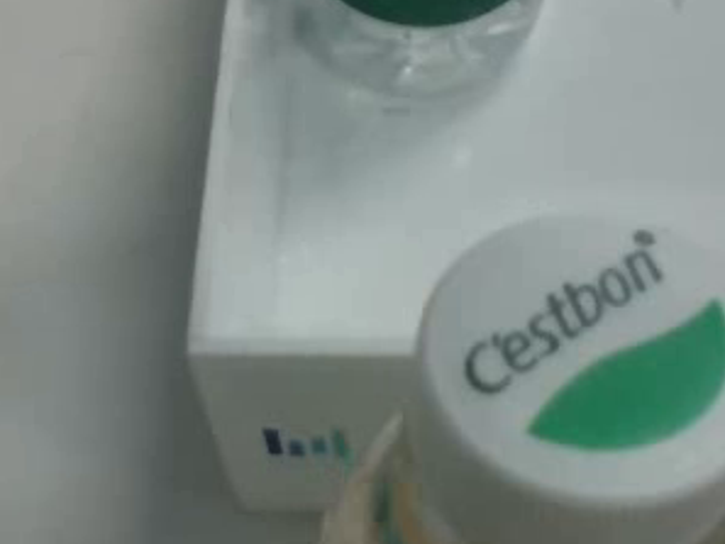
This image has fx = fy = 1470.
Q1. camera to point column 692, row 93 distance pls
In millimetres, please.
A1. Close to 393 millimetres.

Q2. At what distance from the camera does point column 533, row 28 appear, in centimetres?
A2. Around 40.0 centimetres.

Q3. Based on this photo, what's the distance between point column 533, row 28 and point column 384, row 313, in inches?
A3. Around 3.6 inches, point to point.

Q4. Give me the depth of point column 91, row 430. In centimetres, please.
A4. It's about 35.5 centimetres away.

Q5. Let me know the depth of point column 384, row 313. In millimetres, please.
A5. Somewhere near 366 millimetres.

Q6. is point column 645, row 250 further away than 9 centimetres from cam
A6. yes

